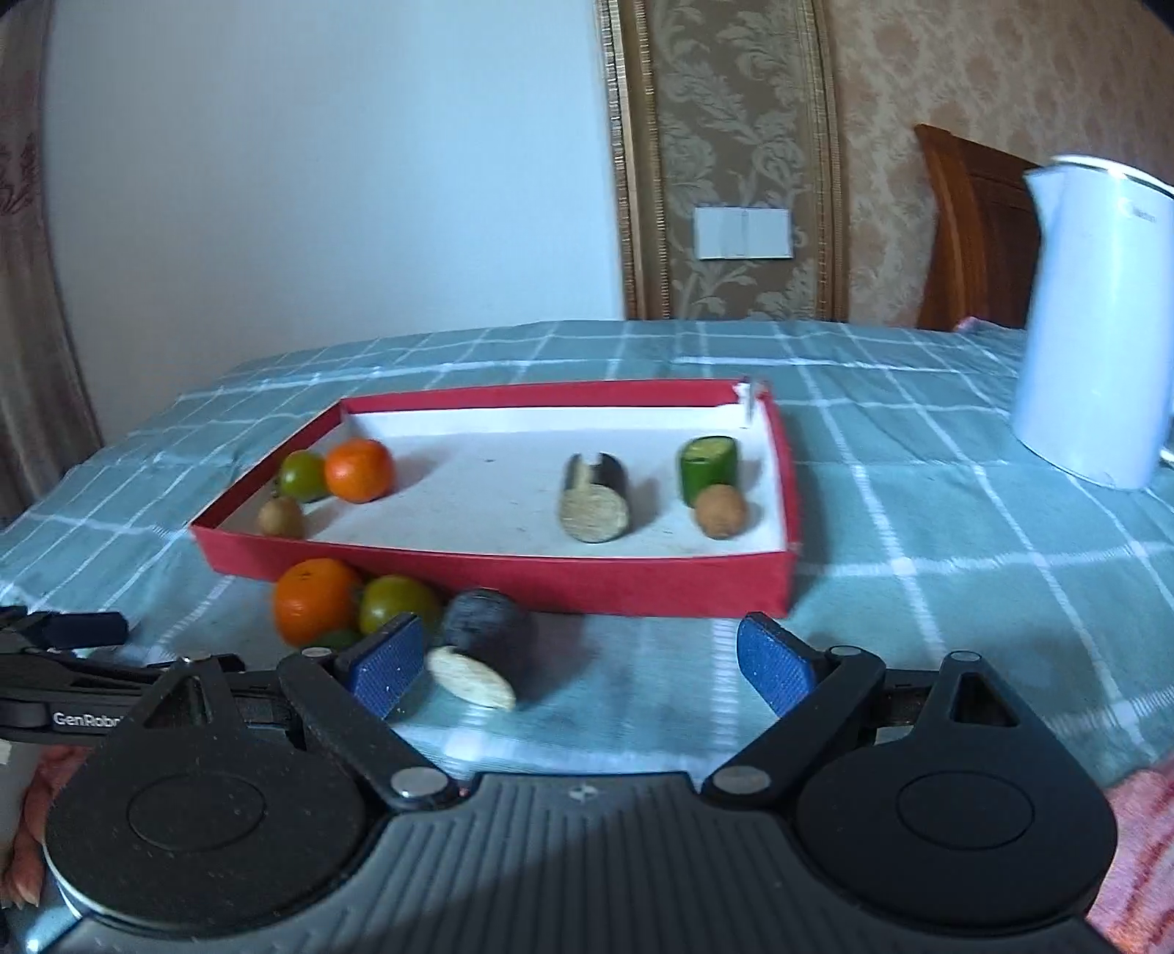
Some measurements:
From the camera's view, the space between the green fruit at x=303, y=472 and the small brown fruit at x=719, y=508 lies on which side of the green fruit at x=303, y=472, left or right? right
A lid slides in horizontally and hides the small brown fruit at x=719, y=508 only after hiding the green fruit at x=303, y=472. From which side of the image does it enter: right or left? left
